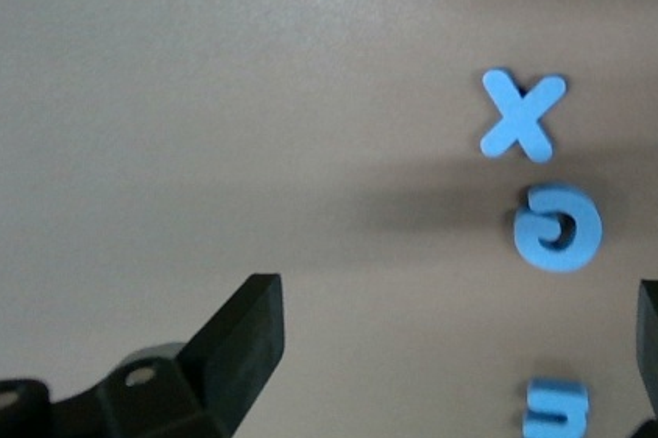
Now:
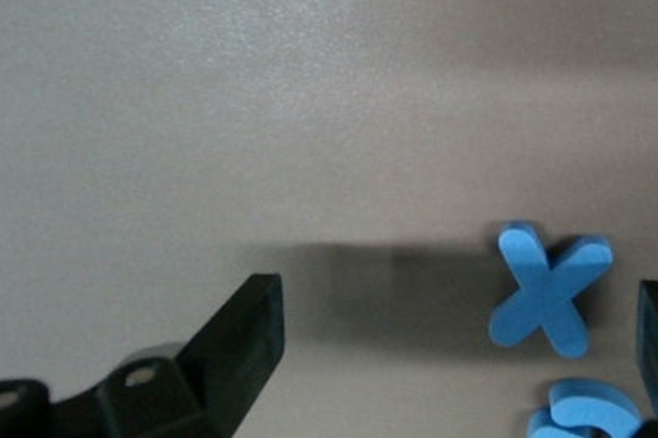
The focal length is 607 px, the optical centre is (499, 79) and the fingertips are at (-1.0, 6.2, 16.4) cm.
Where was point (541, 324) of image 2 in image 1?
[517, 138]
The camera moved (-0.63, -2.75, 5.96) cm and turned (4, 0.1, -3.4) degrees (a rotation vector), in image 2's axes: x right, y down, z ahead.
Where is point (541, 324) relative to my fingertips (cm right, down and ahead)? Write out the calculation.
Match in image 1: (517, 138)
Lens distortion: small
Corrected for the turn = (517, 138) rotated by (-4, -0.1, 3.4) degrees = (511, 182)
Parallax in y = 182 - 324 = -142 px
Pixels from centre = 182 - 79 = 103 px
Depth = (focal length * move down - pixels from centre * move ahead) / parallax = (607 * (-2.75) - 103 * 5.96) / (-142) = (-1669.25 - 613.88) / (-142) = -2283.13 / (-142) = 16.1 cm
Right of the camera = (x - centre x) * depth / focal length = (541 - 499) * 16.1 / 607 = 1.1 cm
Down from the camera = (y - centre y) * depth / focal length = (324 - 79) * 16.1 / 607 = 6.5 cm
From the fingertips = (right, down, depth) - fingertips = (1.1, 6.5, 16.1) - (-1.0, 6.2, 16.4) = (2.1, 0.3, -0.3) cm
If I closed now, would that point be between the fingertips? maybe
